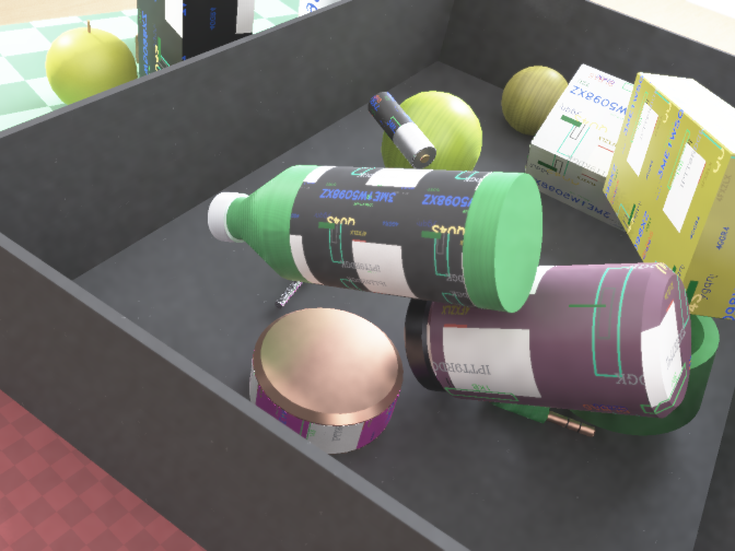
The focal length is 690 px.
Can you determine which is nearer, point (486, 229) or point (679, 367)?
point (486, 229)

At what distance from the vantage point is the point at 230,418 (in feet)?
0.829

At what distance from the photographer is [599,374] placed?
0.320 meters

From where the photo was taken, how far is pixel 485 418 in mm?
416

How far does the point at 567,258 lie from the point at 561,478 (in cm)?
21.1

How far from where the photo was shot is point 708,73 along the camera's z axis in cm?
65.5

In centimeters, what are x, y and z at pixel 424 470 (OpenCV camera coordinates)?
(3.2, 10.8, 38.0)

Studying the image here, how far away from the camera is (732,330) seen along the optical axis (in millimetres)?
525

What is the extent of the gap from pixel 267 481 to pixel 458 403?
18.5 centimetres

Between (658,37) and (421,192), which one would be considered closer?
(421,192)

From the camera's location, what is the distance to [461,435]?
403 mm

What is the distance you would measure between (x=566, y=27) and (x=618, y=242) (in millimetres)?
253

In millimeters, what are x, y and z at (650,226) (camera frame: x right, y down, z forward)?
(176, -30, 431)

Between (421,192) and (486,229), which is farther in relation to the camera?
(421,192)

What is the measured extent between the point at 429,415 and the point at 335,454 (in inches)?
2.64

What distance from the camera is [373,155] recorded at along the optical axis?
0.615m

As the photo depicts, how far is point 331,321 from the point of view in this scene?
403 millimetres
